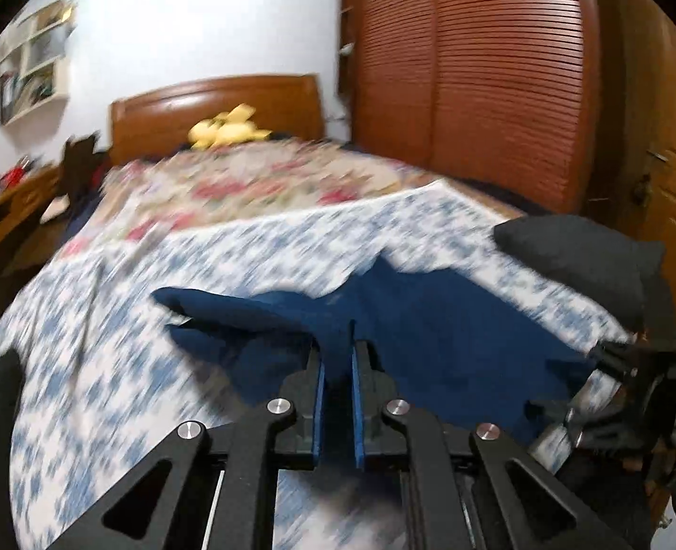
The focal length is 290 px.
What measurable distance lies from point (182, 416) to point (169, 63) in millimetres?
1939

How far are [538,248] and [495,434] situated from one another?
1.706 ft

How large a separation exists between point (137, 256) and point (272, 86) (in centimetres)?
157.0

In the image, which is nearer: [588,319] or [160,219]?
[588,319]

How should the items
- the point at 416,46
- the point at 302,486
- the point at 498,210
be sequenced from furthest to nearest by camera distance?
the point at 416,46 → the point at 498,210 → the point at 302,486

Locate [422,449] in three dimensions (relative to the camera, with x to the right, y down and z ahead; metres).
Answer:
(0.021, 0.043, 0.061)

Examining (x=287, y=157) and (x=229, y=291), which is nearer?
(x=229, y=291)

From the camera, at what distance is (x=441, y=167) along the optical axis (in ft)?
3.612

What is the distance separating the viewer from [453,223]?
66.0 centimetres

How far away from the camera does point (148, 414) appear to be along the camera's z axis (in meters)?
0.237

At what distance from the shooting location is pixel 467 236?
2.009 feet

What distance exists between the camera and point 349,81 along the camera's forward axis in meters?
1.517

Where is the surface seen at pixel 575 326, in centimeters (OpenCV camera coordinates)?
(37.2, 7.9, 34.3)

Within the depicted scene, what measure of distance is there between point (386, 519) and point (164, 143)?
1.873 meters

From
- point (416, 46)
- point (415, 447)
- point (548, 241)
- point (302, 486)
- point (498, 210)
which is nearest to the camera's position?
point (415, 447)

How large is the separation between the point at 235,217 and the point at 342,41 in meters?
1.717

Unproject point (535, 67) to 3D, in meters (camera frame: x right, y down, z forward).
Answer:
(0.607, -0.645, 0.577)

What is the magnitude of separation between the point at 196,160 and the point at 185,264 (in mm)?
1017

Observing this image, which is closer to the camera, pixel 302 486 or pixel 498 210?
pixel 302 486

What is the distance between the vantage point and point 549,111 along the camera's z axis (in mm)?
608

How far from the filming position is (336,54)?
164.8 centimetres

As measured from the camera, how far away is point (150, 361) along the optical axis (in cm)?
30.4

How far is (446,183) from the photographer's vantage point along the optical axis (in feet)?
2.758
